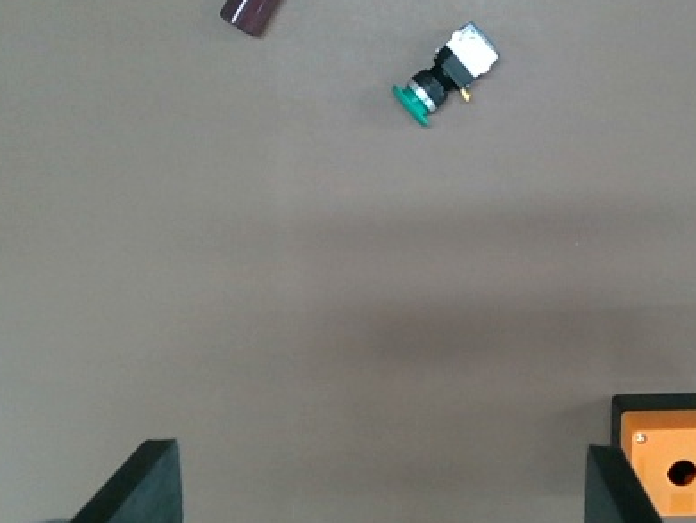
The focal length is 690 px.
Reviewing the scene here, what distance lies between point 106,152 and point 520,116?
0.33 metres

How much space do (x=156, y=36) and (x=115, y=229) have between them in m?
0.16

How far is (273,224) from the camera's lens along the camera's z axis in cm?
56.0

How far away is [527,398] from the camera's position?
22.36 inches

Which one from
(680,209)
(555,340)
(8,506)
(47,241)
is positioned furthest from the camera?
(8,506)

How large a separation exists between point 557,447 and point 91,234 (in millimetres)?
420

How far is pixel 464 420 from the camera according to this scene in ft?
1.90

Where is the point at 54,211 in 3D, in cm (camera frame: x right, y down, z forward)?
(-23.3, -4.1, 58.2)

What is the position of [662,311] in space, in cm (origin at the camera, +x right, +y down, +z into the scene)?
(25.4, 4.1, 53.5)

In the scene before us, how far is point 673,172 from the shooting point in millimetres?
507

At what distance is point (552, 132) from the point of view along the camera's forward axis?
513mm

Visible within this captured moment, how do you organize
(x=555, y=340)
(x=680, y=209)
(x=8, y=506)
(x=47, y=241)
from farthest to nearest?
(x=8, y=506)
(x=47, y=241)
(x=555, y=340)
(x=680, y=209)

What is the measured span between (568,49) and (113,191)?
0.37m

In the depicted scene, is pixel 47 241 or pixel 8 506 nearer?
pixel 47 241

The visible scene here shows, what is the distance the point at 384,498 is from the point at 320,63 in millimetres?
367

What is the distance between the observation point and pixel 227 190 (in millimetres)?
559

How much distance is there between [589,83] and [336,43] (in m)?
0.20

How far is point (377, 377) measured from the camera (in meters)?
0.58

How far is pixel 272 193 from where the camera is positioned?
555 mm

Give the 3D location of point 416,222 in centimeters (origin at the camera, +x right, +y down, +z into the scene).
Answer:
(5.5, -3.1, 54.4)

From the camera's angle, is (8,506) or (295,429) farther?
(8,506)

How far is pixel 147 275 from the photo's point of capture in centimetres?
58.5

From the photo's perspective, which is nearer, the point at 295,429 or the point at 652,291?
the point at 652,291
